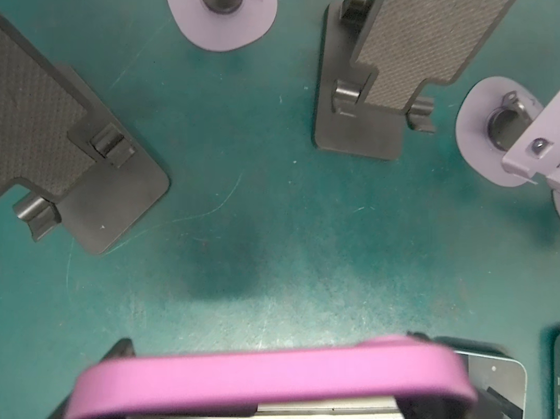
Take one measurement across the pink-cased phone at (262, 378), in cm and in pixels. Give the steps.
Physical span ≈ 6.8 cm
Edges: (73, 389), (464, 368)
Span in pixels = sqrt((464 - 73)^2 + (389 - 368)^2) = 392 px
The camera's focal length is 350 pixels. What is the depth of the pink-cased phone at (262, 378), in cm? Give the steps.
Distance from the camera = focal length * physical span / span in pixels = 350 * 6.8 / 392 = 6.1 cm
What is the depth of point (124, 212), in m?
0.240
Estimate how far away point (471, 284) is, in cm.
27.7
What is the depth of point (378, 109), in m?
0.234
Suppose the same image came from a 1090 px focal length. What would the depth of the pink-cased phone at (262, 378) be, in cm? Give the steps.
Distance from the camera = focal length * physical span / span in pixels = 1090 * 6.8 / 392 = 18.9 cm
